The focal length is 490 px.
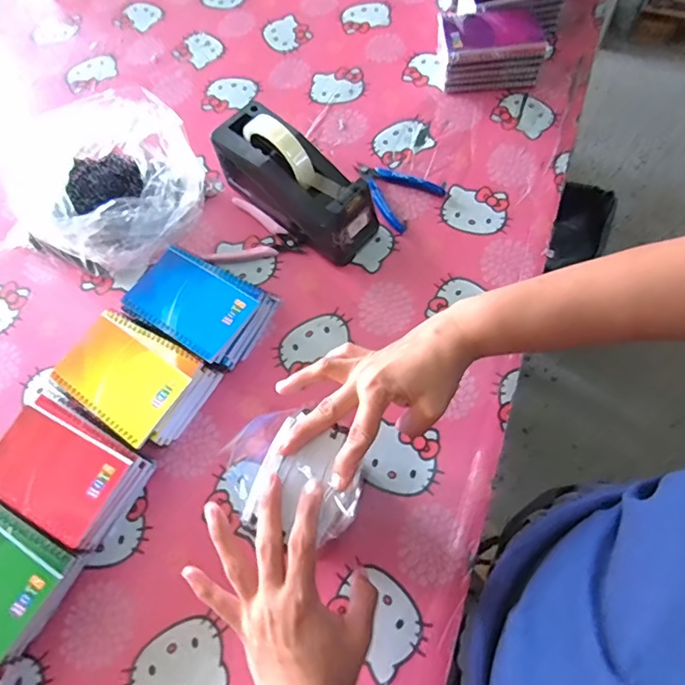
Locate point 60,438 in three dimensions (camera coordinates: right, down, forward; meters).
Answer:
(-0.272, 0.092, 0.482)

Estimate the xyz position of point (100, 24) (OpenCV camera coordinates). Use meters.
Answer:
(-0.405, -0.535, 0.805)

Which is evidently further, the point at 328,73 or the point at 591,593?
the point at 328,73

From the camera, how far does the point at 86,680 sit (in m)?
0.44

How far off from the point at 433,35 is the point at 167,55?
42.0 cm

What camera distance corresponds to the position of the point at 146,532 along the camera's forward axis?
1.599ft

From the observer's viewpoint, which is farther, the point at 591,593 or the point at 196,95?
the point at 196,95

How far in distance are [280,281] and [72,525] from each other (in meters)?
0.32

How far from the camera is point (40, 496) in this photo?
45.8 cm

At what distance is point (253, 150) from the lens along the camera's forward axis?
1.805 ft

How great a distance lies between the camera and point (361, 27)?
76.0 centimetres

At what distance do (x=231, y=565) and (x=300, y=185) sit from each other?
0.39 meters

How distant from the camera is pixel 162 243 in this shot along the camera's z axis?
0.58 m

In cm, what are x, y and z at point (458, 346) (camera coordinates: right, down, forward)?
(8.3, 0.3, 35.5)

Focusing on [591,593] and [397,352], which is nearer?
[591,593]

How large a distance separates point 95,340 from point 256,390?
6.97 inches

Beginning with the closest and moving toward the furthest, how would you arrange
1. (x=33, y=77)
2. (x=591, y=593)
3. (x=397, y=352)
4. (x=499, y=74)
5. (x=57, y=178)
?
1. (x=591, y=593)
2. (x=397, y=352)
3. (x=57, y=178)
4. (x=499, y=74)
5. (x=33, y=77)

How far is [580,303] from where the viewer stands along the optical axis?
34.6 cm

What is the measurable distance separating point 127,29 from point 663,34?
1.98 m

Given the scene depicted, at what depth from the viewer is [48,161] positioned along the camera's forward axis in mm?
605

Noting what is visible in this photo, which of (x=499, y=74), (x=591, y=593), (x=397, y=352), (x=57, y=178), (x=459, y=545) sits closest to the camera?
(x=591, y=593)

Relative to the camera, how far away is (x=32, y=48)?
790 millimetres

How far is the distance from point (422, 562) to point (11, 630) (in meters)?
0.35
